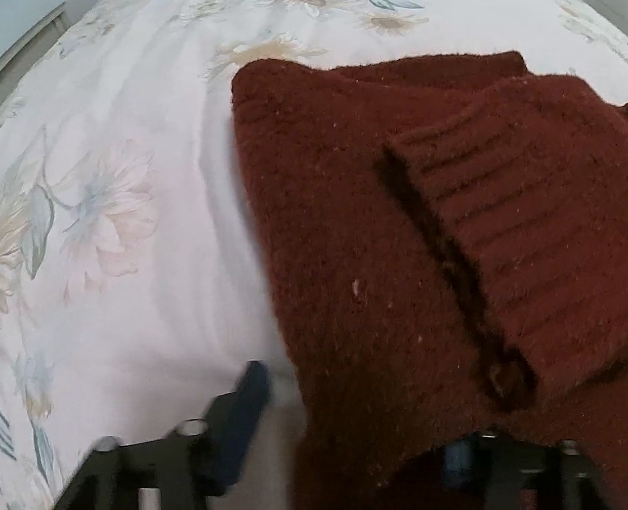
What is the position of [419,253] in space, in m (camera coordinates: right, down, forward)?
(0.035, -0.001, 0.101)

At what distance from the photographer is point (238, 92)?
0.458 ft

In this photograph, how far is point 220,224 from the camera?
145mm

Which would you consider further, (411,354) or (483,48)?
(483,48)

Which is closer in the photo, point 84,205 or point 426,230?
point 426,230

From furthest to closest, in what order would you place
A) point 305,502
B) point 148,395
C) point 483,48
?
point 483,48, point 148,395, point 305,502

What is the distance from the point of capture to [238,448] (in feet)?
0.237

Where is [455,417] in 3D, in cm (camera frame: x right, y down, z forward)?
(4.1, 4.7, 7.6)

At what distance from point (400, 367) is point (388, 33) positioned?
264 mm

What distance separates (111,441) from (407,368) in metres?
0.095

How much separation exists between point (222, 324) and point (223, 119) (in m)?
0.126

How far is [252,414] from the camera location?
0.282 feet

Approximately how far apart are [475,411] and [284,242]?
0.084 m

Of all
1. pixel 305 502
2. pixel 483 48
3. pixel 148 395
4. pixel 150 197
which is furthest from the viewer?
pixel 483 48

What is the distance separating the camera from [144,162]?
0.169 meters

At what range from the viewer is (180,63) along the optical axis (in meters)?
0.220

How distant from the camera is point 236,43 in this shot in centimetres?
22.3

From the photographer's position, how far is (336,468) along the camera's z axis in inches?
3.36

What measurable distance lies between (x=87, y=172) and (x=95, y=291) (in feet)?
0.326

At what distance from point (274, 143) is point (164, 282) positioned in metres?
0.079

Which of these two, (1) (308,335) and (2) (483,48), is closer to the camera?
(1) (308,335)

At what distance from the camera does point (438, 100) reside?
0.131 m

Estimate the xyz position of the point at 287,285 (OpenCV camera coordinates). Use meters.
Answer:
(-0.009, 0.010, 0.105)
